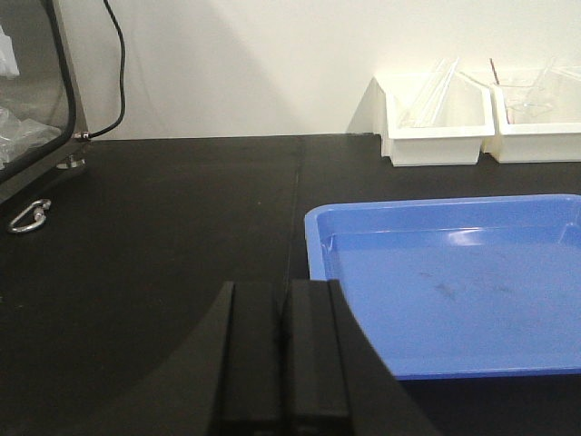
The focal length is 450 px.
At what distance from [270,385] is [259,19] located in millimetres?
848

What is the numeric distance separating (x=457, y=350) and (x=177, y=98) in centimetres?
73.7

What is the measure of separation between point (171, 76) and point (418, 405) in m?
0.771

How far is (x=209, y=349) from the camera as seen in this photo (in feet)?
0.283

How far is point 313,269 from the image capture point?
416 mm

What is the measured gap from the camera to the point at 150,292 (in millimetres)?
450

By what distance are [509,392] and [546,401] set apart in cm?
2.3

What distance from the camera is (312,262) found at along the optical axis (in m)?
0.427

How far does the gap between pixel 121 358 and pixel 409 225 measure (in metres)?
0.333

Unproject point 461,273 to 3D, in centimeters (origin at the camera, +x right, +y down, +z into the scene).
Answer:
(17.8, 7.4, 44.2)

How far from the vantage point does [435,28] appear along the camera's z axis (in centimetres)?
83.0

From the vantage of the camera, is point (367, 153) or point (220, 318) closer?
point (220, 318)

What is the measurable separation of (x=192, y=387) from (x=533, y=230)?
1.746 ft

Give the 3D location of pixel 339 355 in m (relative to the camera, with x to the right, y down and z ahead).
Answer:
(0.011, 0.030, 0.084)

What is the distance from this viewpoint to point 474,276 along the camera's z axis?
0.436 meters

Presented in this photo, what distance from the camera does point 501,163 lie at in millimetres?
712

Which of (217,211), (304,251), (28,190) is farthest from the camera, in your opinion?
(28,190)

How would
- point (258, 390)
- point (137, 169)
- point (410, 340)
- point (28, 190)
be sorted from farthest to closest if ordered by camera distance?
point (137, 169)
point (28, 190)
point (410, 340)
point (258, 390)

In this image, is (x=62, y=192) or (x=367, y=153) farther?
(x=367, y=153)

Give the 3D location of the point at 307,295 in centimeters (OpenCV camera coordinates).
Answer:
(0.6, 2.2, 10.3)

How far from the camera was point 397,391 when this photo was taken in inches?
2.95

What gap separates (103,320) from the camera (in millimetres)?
414

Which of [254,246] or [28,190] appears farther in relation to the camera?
[28,190]
